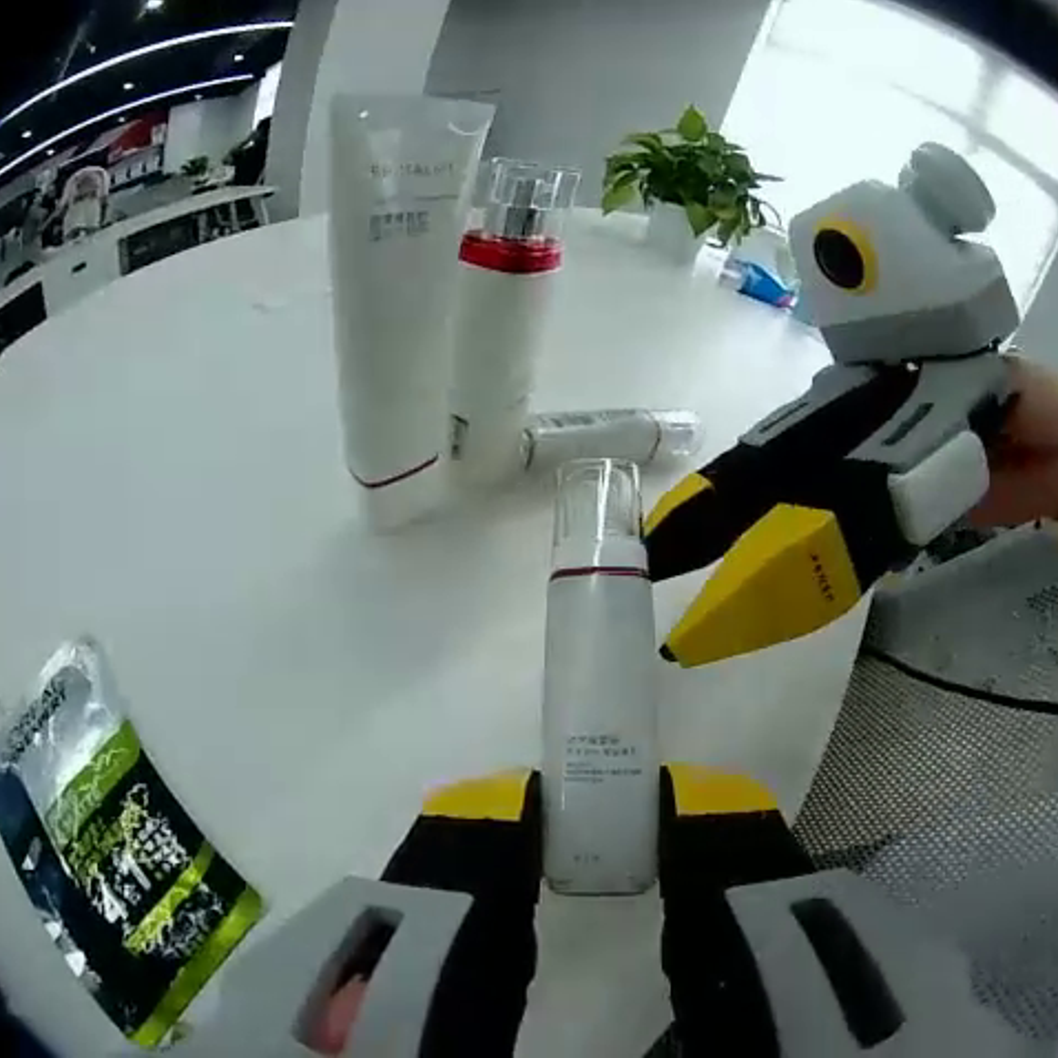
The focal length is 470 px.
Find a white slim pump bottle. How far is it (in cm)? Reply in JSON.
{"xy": [600, 727], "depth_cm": 10.1}
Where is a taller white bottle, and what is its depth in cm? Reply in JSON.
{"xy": [492, 339], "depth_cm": 17.9}
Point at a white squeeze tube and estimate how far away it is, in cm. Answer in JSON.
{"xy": [397, 284], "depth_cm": 12.8}
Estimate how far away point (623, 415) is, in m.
0.273
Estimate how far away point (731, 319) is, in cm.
61.8
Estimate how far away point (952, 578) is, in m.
0.226
